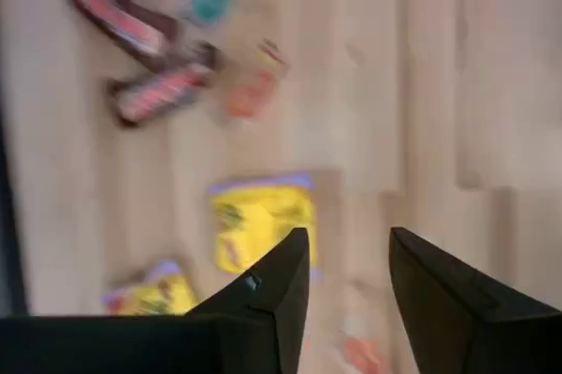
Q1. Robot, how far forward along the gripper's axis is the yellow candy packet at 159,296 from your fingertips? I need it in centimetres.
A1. 12.1

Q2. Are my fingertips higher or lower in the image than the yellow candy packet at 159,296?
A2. higher

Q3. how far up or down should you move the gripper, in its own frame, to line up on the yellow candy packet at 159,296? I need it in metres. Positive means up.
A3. -0.115

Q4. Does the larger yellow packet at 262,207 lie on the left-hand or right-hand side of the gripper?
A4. left

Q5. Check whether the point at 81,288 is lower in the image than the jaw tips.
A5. yes

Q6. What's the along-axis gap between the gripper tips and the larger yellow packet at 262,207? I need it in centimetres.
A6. 14.5

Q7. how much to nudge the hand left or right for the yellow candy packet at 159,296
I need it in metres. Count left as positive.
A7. 0.139

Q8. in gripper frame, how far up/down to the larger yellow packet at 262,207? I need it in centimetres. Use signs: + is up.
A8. -5.0

